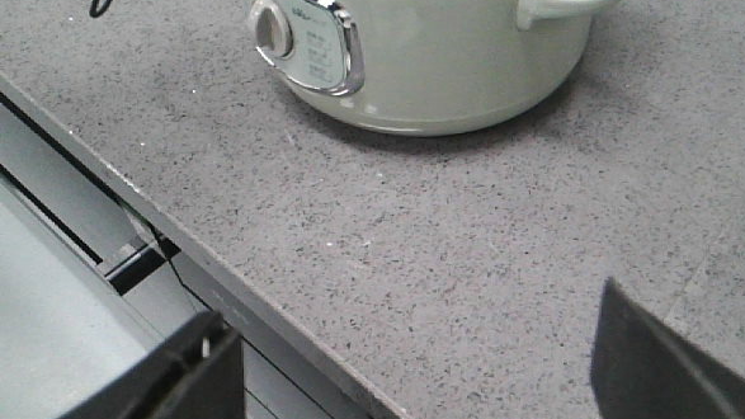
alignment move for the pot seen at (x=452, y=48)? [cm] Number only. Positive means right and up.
[+2.4, +1.5]
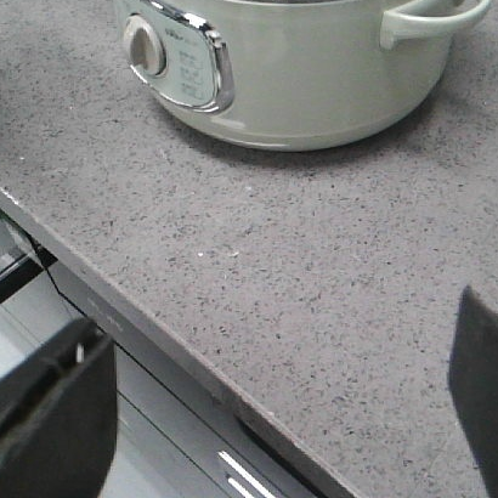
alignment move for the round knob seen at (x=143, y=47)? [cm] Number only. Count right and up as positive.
[-8.4, +2.3]
